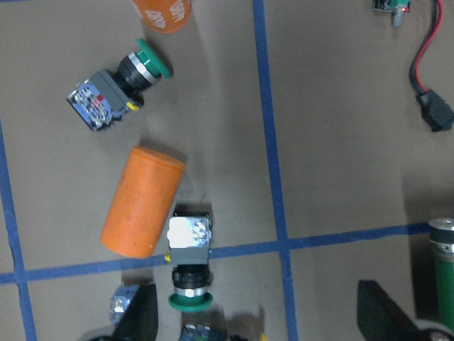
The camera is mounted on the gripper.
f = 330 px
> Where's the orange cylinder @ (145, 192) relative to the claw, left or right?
left
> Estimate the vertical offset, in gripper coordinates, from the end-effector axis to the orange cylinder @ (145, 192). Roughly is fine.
up: 0.03 metres
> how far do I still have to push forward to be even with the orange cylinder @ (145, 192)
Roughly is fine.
approximately 0.10 metres
